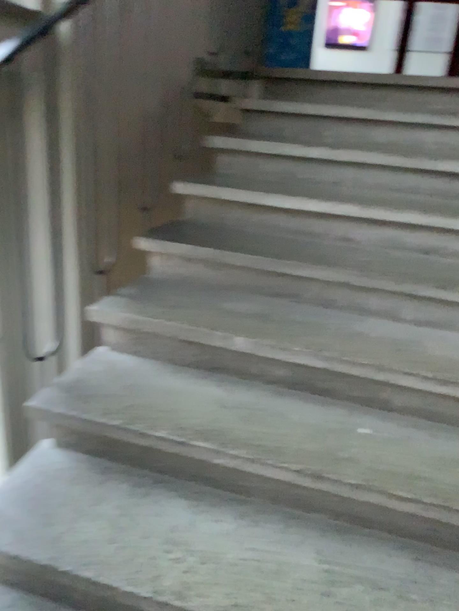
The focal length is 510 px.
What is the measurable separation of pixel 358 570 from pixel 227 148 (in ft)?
5.71

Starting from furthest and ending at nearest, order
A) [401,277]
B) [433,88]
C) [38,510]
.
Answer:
1. [433,88]
2. [401,277]
3. [38,510]

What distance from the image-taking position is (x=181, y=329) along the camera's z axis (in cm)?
152

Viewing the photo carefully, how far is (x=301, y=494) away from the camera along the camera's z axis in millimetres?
1262

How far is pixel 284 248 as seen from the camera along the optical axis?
1847 mm

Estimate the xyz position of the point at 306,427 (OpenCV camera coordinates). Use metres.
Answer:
(0.21, 0.35, 1.36)

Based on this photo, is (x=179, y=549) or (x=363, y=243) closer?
(x=179, y=549)

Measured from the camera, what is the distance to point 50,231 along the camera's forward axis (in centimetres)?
198

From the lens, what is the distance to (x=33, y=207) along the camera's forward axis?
1.90 metres

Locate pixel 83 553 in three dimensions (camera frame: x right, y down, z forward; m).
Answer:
(-0.32, 0.57, 1.12)

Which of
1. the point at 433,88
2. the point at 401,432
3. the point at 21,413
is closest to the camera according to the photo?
the point at 401,432

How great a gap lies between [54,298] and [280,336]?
1.03m

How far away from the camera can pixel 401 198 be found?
202cm

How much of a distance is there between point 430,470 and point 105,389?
89 cm

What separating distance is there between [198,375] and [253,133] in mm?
1312

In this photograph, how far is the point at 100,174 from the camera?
2.23 m

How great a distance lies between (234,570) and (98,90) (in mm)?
1857

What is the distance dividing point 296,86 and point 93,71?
1.12 m

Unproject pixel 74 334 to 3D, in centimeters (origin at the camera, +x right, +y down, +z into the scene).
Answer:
(-63, 14, 207)

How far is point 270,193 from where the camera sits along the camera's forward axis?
2.01m

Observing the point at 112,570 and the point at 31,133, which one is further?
the point at 31,133

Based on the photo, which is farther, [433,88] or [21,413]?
[433,88]

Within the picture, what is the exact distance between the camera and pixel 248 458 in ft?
4.09
